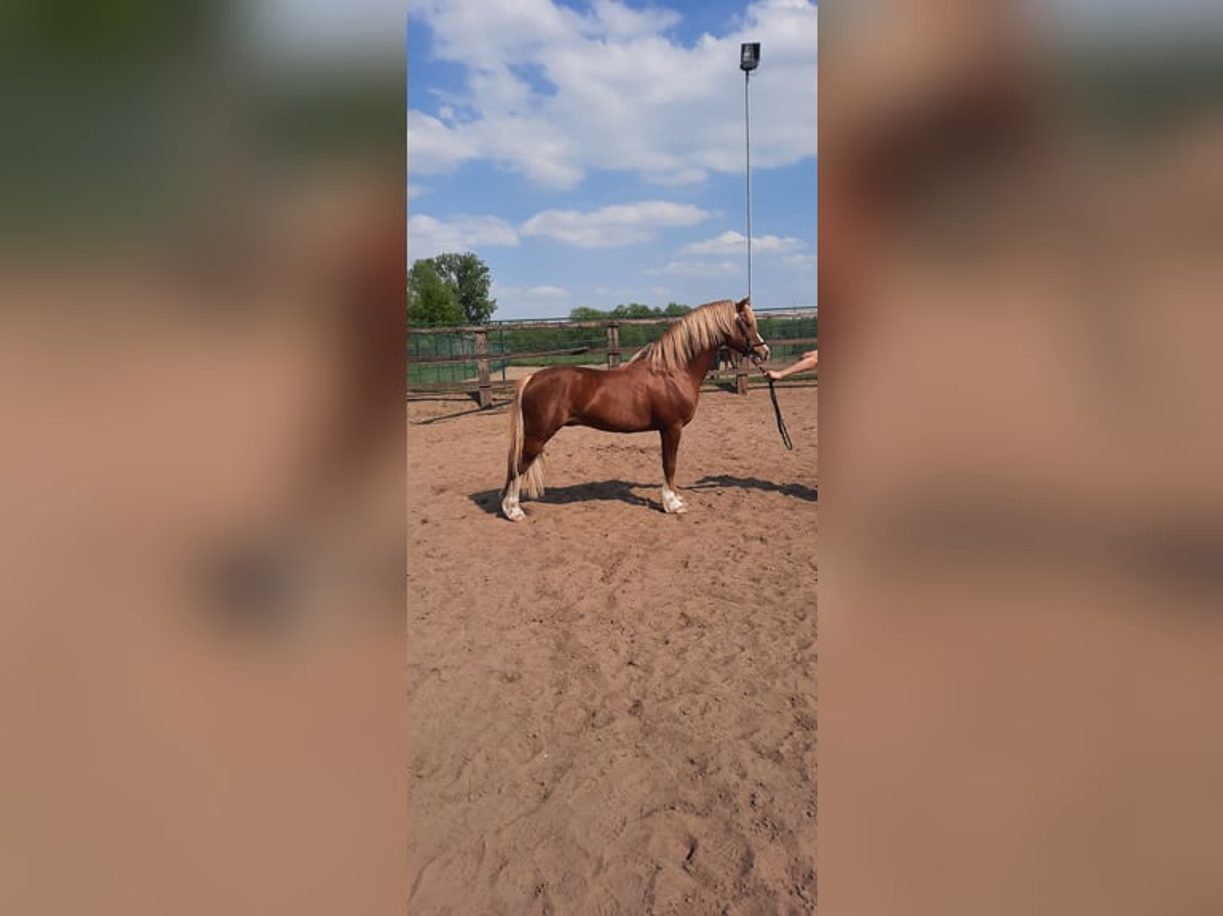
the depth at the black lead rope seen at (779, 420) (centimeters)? 443 cm
